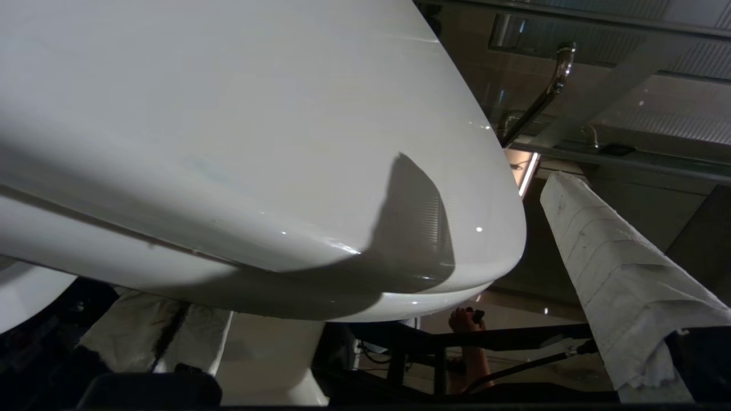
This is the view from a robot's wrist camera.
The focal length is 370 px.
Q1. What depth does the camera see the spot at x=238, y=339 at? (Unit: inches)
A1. 17.3

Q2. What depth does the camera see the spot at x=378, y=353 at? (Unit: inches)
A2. 17.5

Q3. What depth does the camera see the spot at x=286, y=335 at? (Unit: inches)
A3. 16.4

